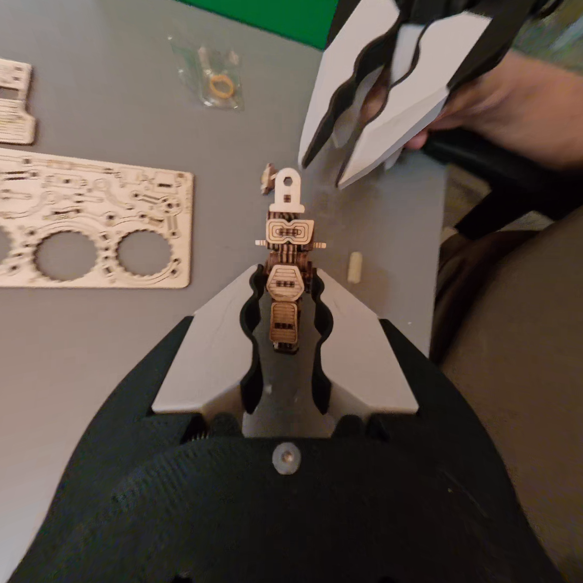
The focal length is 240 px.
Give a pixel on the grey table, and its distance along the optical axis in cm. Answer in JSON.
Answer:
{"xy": [126, 347], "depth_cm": 14.6}

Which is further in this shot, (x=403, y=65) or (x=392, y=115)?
(x=403, y=65)

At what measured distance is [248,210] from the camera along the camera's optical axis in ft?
0.63

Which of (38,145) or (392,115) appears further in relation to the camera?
(38,145)

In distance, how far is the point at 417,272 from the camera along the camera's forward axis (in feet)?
0.73

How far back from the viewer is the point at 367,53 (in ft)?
0.43

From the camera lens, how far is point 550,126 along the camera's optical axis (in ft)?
0.70

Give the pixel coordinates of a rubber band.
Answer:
(217,83)

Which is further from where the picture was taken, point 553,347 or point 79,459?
point 553,347

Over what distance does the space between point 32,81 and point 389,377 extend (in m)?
0.29

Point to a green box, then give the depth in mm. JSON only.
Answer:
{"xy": [268, 15], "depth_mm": 240}

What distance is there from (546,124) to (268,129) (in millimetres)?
243

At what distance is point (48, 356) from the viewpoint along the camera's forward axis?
0.442 ft

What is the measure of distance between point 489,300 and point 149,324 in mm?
259

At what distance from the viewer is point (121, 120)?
0.18 m

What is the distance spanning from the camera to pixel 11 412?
0.12 metres

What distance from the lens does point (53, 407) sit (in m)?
0.13

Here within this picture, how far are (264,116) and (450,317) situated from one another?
0.25m

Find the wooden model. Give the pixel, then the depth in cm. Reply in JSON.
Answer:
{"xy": [285, 281], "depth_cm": 12.7}

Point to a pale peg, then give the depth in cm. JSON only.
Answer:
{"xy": [355, 267], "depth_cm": 19.6}

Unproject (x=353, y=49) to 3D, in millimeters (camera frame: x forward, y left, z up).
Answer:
(130, -33, 129)

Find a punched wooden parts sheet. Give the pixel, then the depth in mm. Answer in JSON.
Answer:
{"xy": [94, 227], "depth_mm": 156}

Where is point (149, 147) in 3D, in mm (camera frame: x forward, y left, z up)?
(183, 107, 108)
